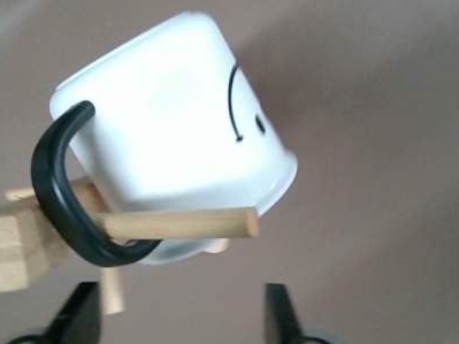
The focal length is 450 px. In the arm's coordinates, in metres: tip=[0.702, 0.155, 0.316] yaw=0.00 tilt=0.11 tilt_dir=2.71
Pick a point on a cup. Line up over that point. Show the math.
Cup: pixel (181, 137)
Spot straight below the gripper: (231, 196)
Gap right in the picture ≈ -0.005 m
Gap up in the picture ≈ 0.067 m
Picture right, in the arm's axes = (cos(yaw), sin(yaw)) = (cos(0.00), sin(0.00)) = (1.000, 0.000)
Picture up, in the arm's axes = (-sin(yaw), cos(yaw)) = (0.000, 1.000)
Move = gap right * picture right + gap up * picture up = -0.005 * (1.000, 0.000) + 0.067 * (0.000, 1.000) = (-0.005, 0.067) m
Target = tip + move = (0.702, 0.155) + (-0.005, 0.067) = (0.697, 0.222) m
Distance to move = sqrt((-0.005)^2 + 0.067^2) = 0.067 m
Lined up before the move (within 0.02 m)? 0.067 >= 0.02, so no
